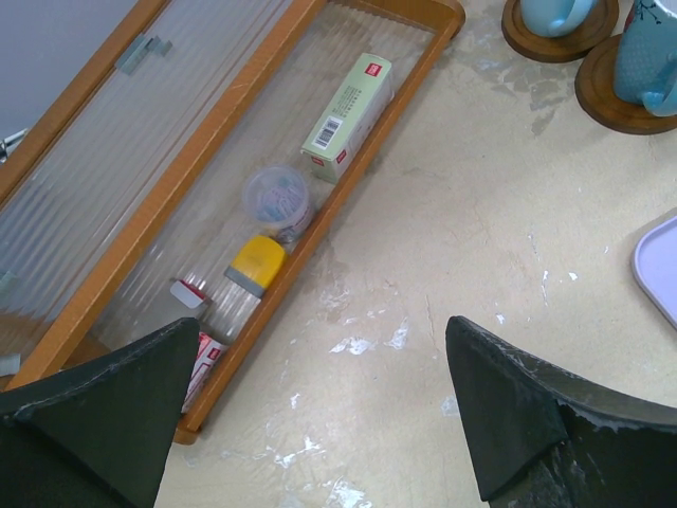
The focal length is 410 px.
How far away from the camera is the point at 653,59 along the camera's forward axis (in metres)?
0.317

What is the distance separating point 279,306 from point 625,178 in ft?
1.101

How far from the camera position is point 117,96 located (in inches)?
11.96

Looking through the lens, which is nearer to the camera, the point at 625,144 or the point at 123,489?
the point at 123,489

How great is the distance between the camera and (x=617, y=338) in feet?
1.076

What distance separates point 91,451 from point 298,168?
374 mm

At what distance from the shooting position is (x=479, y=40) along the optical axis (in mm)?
439

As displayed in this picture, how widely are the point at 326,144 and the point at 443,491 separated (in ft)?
0.997

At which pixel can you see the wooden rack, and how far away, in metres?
[212,138], 0.266 metres

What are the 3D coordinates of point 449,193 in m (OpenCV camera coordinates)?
(0.101, -0.062, 0.393)

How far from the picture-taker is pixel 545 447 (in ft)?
0.253

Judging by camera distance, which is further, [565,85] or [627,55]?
[565,85]

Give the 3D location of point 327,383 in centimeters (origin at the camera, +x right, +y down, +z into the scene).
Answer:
(-1.5, 11.1, 36.2)

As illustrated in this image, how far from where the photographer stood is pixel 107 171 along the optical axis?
0.286 meters

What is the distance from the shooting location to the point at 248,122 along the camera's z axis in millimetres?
465

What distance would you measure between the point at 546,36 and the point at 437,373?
1.124 feet

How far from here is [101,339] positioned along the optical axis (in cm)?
41.6

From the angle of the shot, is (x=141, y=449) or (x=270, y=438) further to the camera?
(x=270, y=438)
